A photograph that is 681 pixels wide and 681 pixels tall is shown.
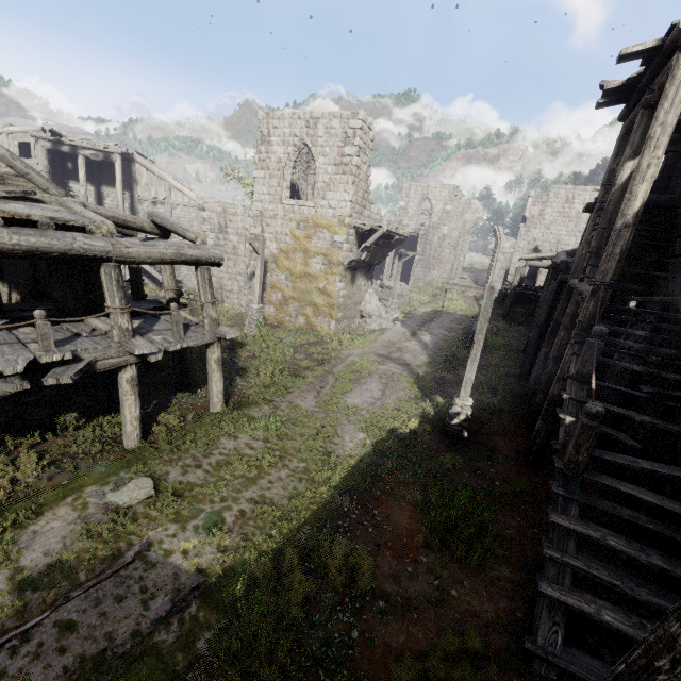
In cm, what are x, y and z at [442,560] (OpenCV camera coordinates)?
(191, 413, 639)

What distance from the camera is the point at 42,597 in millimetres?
4938

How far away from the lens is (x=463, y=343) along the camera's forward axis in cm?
2038

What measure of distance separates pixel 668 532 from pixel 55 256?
1206 cm

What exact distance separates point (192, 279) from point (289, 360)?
1756 centimetres

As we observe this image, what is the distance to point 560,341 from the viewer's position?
10859mm

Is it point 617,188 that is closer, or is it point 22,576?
point 22,576

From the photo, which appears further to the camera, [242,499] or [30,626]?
[242,499]

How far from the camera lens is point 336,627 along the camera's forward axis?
5.16 meters

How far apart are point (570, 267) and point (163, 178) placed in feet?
91.2

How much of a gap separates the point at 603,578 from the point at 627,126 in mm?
12415

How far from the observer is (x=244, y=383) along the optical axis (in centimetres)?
1296

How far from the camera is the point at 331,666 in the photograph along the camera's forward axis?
4.59m

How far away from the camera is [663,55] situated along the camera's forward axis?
25.4 feet

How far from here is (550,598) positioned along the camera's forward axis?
17.0ft

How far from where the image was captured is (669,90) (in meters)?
7.22

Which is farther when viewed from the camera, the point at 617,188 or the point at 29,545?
the point at 617,188

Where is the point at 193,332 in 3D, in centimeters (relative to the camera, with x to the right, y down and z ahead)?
(-417, -23, 963)

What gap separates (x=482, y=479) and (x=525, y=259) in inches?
850

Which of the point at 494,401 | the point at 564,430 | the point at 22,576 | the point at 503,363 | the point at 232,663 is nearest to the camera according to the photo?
the point at 232,663

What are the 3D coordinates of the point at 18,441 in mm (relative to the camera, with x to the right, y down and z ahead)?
(-7725, 2413, 8172)

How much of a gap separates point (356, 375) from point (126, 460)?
8488 millimetres

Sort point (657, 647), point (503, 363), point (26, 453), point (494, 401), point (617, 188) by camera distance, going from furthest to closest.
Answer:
point (503, 363) > point (494, 401) > point (617, 188) > point (26, 453) > point (657, 647)
